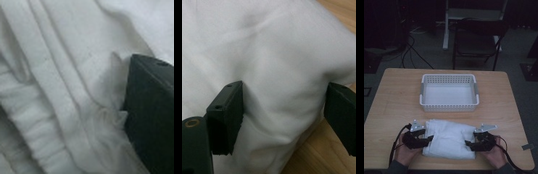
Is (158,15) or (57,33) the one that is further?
(158,15)

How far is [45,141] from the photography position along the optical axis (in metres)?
0.09

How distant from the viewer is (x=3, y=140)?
99mm

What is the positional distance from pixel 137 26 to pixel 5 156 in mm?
58

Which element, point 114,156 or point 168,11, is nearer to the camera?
point 114,156

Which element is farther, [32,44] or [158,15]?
[158,15]

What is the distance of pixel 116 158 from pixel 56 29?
41 millimetres

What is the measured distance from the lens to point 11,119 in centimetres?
9.1

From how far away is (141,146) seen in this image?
0.311 ft

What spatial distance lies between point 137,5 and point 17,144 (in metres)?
0.06

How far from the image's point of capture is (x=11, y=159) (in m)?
0.10

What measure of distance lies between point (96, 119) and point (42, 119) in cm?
1.6

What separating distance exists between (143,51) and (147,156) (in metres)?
0.03

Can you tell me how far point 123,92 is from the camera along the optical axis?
0.10m

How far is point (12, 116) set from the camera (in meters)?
0.09

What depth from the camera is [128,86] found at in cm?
10.2

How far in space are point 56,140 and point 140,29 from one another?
44 mm

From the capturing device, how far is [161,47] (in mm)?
110

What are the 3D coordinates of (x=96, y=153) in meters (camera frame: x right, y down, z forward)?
(0.002, 0.018, 0.093)

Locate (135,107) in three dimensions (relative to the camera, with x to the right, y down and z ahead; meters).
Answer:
(0.013, 0.006, 0.098)

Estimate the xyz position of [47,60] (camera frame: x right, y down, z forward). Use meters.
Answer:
(-0.012, -0.008, 0.095)
